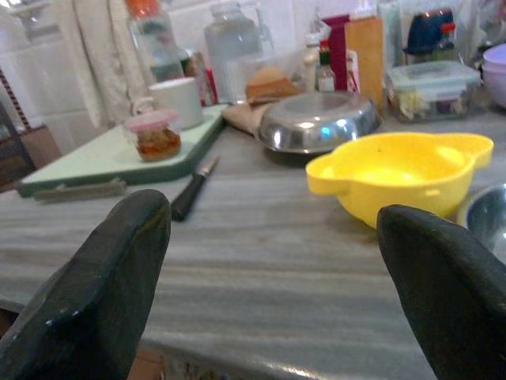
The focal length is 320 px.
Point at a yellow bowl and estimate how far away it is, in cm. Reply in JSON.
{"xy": [400, 172], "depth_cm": 28.9}
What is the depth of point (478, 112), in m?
0.459
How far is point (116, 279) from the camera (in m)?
0.062
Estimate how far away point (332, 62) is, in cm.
55.7
